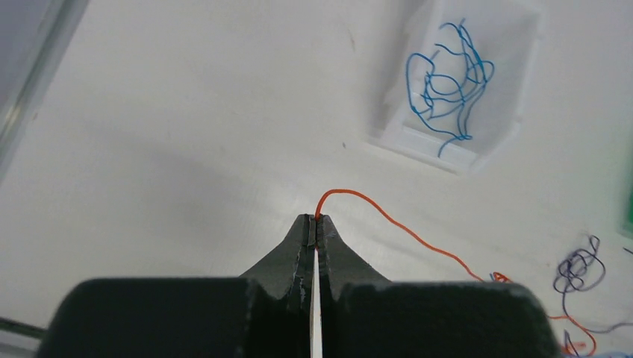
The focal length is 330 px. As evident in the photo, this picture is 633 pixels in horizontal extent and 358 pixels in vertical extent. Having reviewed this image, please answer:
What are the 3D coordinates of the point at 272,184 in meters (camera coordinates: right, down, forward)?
(-0.051, 0.002, 0.342)

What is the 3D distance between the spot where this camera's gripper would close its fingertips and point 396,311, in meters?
0.118

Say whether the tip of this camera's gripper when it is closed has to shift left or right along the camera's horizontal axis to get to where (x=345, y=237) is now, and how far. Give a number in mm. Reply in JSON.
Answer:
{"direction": "right", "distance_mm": 28}

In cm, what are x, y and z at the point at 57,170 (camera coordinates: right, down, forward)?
(-25.0, -1.1, 30.4)

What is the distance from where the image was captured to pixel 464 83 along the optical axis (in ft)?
1.260

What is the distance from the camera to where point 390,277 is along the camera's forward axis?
0.365m

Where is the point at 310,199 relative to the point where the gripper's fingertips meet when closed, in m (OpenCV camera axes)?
(-0.010, 0.000, 0.199)

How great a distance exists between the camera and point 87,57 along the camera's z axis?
313 mm

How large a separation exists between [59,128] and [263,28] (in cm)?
22.3

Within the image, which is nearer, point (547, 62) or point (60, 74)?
point (60, 74)

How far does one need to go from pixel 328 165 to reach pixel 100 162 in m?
0.227

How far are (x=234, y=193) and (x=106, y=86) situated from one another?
16.3 cm

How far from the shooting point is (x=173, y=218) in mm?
322

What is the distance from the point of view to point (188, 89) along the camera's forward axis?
12.98 inches

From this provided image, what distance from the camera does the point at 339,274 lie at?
8.0 centimetres

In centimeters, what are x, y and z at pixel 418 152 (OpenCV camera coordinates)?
(10.4, -3.2, 34.4)

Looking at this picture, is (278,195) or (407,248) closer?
(278,195)

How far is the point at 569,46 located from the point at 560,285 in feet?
1.014

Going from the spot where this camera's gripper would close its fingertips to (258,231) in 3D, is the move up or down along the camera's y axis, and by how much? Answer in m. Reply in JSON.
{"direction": "down", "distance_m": 0.033}

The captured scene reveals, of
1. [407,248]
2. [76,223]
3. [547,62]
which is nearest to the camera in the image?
[76,223]

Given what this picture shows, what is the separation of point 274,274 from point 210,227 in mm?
270

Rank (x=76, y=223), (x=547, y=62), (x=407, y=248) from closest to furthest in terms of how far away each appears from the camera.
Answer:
(x=76, y=223), (x=407, y=248), (x=547, y=62)

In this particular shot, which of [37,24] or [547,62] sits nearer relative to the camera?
[37,24]

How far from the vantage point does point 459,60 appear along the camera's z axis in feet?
1.264

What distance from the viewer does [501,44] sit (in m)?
0.366

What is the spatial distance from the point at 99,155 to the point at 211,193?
0.112 metres

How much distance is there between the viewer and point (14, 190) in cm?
29.7
